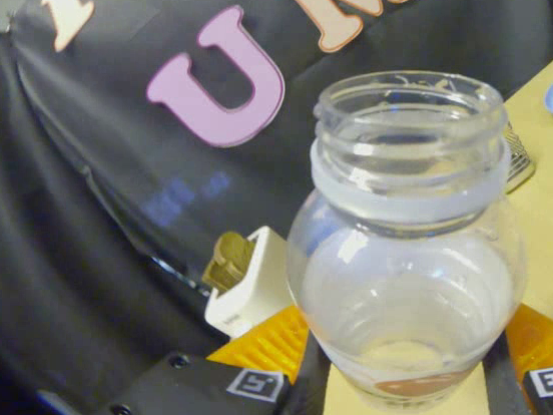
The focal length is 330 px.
pixel 271,18 distance from viewpoint:
61.1 cm
closest to lens, pixel 342,66 or pixel 302,286:
pixel 302,286
depth difference (pixel 294,173 farther than pixel 550,186):
44.5 cm
